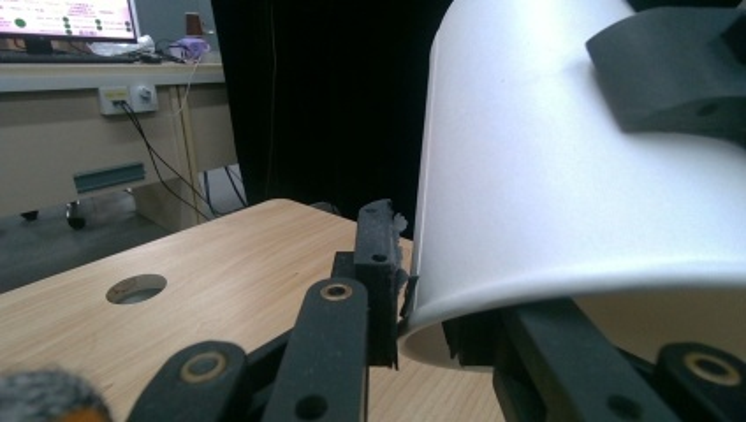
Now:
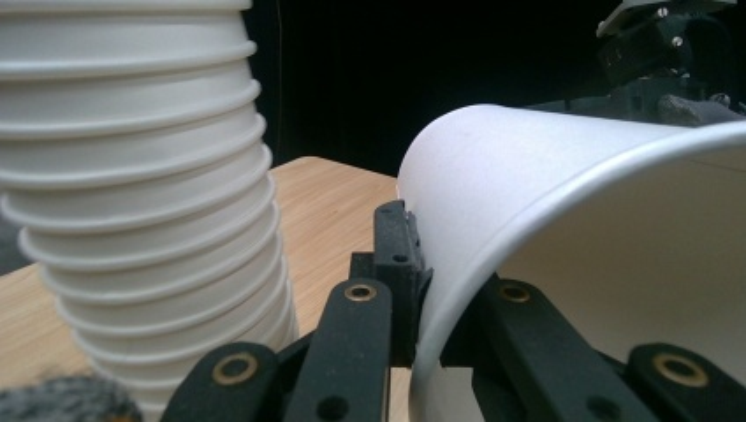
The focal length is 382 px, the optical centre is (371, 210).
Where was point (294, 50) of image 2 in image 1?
[288, 84]
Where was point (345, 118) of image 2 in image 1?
[340, 156]
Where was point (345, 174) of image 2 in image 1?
[318, 224]
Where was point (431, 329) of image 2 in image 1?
moved
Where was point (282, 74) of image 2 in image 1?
[275, 109]
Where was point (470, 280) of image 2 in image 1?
moved
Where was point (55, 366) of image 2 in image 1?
out of view
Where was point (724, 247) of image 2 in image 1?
out of view
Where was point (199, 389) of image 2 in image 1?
on the gripper
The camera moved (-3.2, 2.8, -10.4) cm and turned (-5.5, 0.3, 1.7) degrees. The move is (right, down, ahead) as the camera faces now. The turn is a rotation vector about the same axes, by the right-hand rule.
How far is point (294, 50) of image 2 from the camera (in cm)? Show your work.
Match in image 1: (288, 84)
Lens distortion: small
With the camera's turn undone = (288, 84) rotated by (5.5, -0.3, -1.7) degrees = (278, 44)
Parallax in x = 278 - 294 = -16 px
Pixels from centre = 278 - 371 = -93 px
Depth = (focal length * move right - pixels from centre * move ahead) / parallax = (382 * (-3.2) - (-93) * (-10.4)) / (-16) = (-1222.4 - 967.2) / (-16) = -2189.6 / (-16) = 136.8 cm
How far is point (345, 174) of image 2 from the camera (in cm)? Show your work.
Match in image 1: (318, 224)
Lens distortion: small
With the camera's turn undone = (318, 224) rotated by (5.5, -0.3, -1.7) degrees = (316, 189)
Parallax in x = 316 - 345 = -29 px
Pixels from centre = 316 - 371 = -55 px
Depth = (focal length * move right - pixels from centre * move ahead) / parallax = (382 * (-3.2) - (-55) * (-10.4)) / (-29) = (-1222.4 - 572) / (-29) = -1794.4 / (-29) = 61.9 cm
